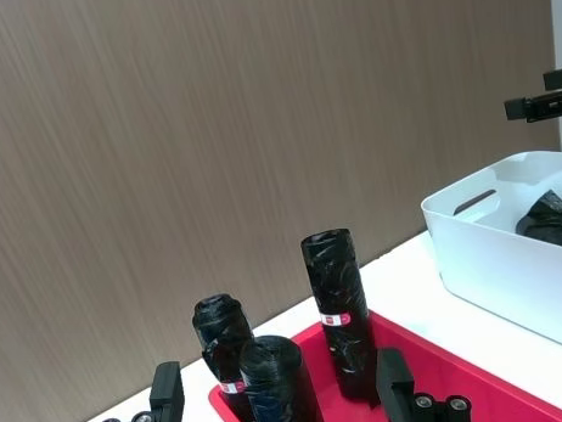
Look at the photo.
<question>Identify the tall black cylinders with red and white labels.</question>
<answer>Rolls of black plastic, likely bags</answer>
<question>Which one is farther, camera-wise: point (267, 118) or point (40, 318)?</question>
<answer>Point (267, 118).</answer>
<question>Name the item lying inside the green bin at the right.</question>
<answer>The bin is white; it holds something black.</answer>
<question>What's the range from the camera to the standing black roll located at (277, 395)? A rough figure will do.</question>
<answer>0.29 m.</answer>
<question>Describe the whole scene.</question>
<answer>Several black plastic-wrapped rolls stand in a red container on a white surface, with dark gripper parts at the bottom of the view. A white bin with a black item inside sits to the right, and part of another dark mechanical device shows at the right edge. A brownish wood-grain panel fills the background.</answer>
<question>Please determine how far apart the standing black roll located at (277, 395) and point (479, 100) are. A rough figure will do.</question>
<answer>0.63 m.</answer>
